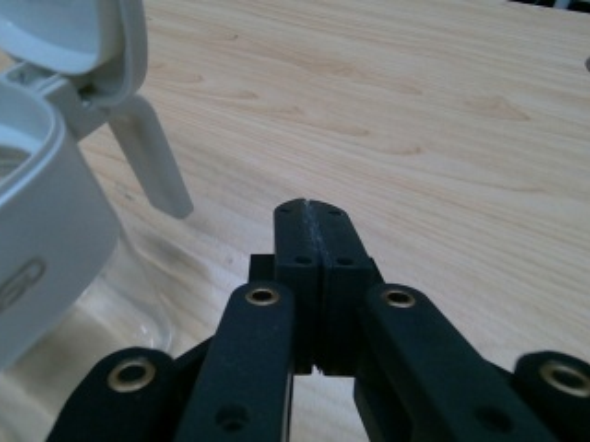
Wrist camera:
Q1. What's the camera depth reading for the open lid at (x=58, y=35) in cm? Tell me briefly.
A1. About 11.4 centimetres from the camera.

Q2. Is the camera more than 40 centimetres away from the spot at (x=224, y=260)? (yes/no)
A2. No

Q3. Tell me how far into the scene the spot at (x=513, y=26) sits, measured from the camera. Give it in cm. Tell me briefly.
A3. 34.1 centimetres or so.

Q4. Work out how far the spot at (x=106, y=367) is from the camera's viewpoint. Give it in cm. Tell me briefly.
A4. Close to 5.8 centimetres.

Q5. camera to the spot at (x=310, y=175) distance pls
Give it in cm. Tell me briefly.
A5. Roughly 23.2 centimetres from the viewpoint.

Q6. Find the distance between the spot at (x=535, y=129) and the camera. Give it in cm. Tell me briefly.
A6. Somewhere near 25.4 centimetres.

Q7. Work out how far the spot at (x=297, y=181) is from the camera's viewpoint. Give it in cm. Tell me briefly.
A7. 22.9 centimetres or so.

Q8. If you measured straight from the spot at (x=535, y=129) to the open lid at (x=58, y=35) with a ruler, what would you get in cm? Tell me briefly.
A8. Around 26.0 centimetres.

